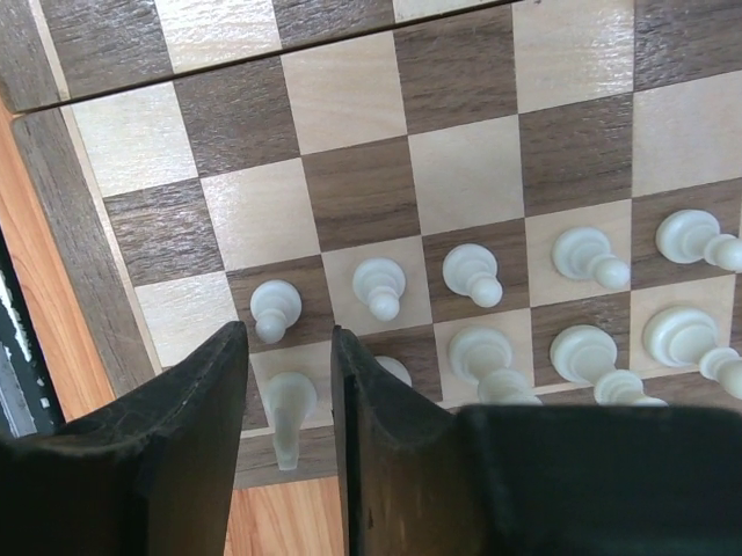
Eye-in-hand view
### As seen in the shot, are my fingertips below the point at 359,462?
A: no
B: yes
A

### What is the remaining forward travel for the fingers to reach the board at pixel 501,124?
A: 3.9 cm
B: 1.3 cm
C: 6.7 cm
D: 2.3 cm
A

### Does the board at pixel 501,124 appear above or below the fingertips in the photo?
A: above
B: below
A

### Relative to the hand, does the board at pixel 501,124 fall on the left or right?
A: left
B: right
B

